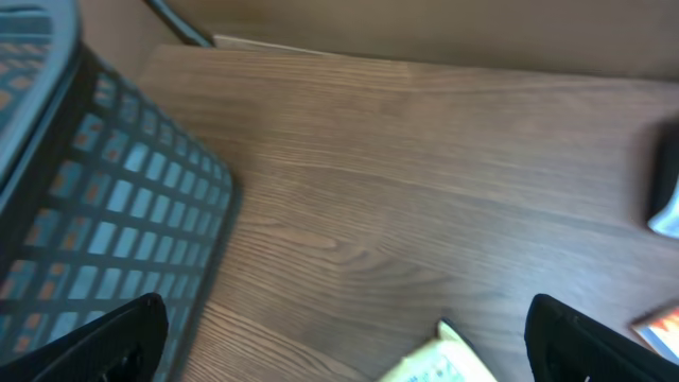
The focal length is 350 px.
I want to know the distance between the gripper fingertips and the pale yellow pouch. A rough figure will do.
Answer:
around 27 centimeters
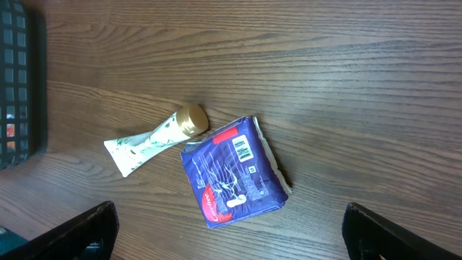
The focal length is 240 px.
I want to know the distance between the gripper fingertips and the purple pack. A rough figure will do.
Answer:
around 22 centimeters
